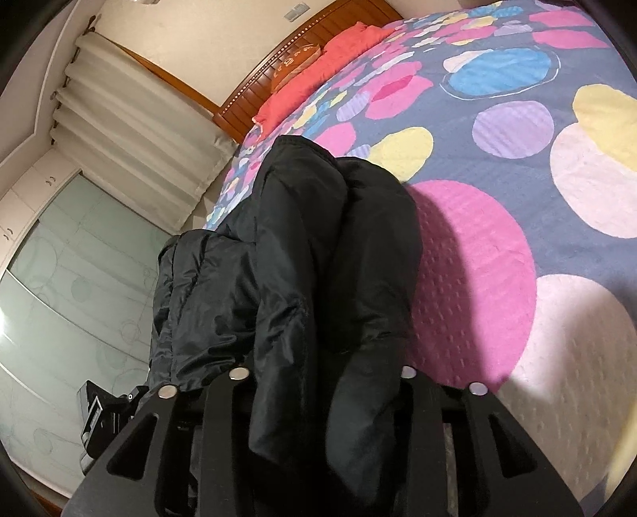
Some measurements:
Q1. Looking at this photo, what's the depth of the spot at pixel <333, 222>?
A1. 11.7 centimeters

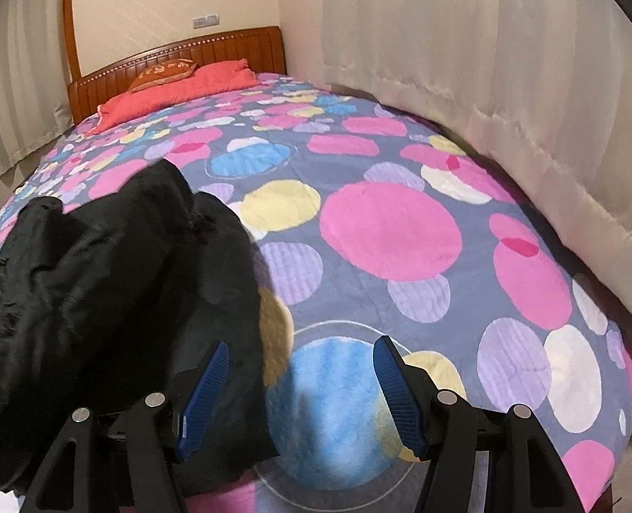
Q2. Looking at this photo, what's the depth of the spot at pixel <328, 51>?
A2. 76.3 centimeters

